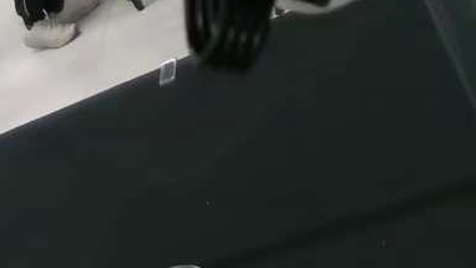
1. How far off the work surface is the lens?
About 33.7 centimeters.
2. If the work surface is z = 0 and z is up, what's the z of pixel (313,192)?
About 0.0 centimeters.
